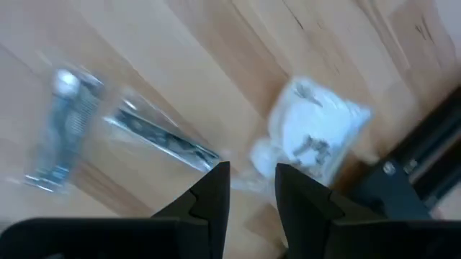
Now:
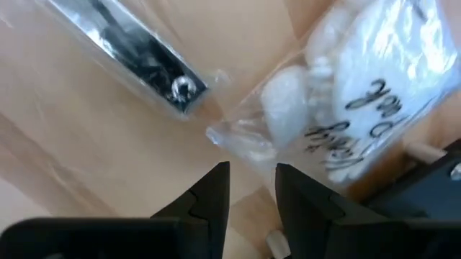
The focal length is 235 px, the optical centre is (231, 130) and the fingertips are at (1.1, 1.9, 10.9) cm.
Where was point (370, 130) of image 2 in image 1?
[316, 160]
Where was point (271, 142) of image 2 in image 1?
[264, 178]
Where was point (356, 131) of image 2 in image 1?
[307, 163]
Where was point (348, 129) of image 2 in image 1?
[302, 164]
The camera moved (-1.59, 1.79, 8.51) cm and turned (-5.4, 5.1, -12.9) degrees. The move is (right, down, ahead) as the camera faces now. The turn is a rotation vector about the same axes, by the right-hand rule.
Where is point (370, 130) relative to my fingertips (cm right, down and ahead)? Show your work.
Match in image 1: (316, 160)
Lens distortion: small
With the camera's turn undone = (316, 160) rotated by (5.4, -5.1, 12.9) degrees = (286, 153)
Disparity in x = 286 - 370 = -84 px
Pixels from centre = 286 - 231 = 55 px
Depth = (focal length * move right - pixels from centre * move ahead) / disparity = (235 * (-1.59) - 55 * 8.51) / (-84) = (-373.65 - 468.05) / (-84) = -841.7 / (-84) = 10.0 cm
Right of the camera = (x - centre x) * depth / focal length = (370 - 231) * 10.0 / 235 = 5.9 cm
Down from the camera = (y - centre y) * depth / focal length = (130 - 130) * 10.0 / 235 = 0.0 cm
Offset = (right, down, depth) - fingertips = (5.9, 0.0, 10.0) - (1.1, 1.9, 10.9) = (4.8, -1.9, -0.9) cm
Is that point where the fingertips would close? no
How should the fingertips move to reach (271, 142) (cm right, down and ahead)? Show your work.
Match in image 1: (264, 178)
Lens distortion: small
With the camera's turn undone = (264, 178) rotated by (5.4, -5.1, 12.9) degrees = (234, 159)
Disparity in x = 234 - 271 = -37 px
Pixels from centre = 234 - 231 = 3 px
Depth = (focal length * move right - pixels from centre * move ahead) / disparity = (235 * (-1.59) - 3 * 8.51) / (-37) = (-373.65 - 25.53) / (-37) = -399.18 / (-37) = 10.8 cm
Right of the camera = (x - centre x) * depth / focal length = (271 - 231) * 10.8 / 235 = 1.8 cm
Down from the camera = (y - centre y) * depth / focal length = (142 - 130) * 10.8 / 235 = 0.6 cm
Offset = (right, down, depth) - fingertips = (1.8, 0.6, 10.8) - (1.1, 1.9, 10.9) = (0.7, -1.3, -0.1) cm
Is that point where the fingertips would close? maybe
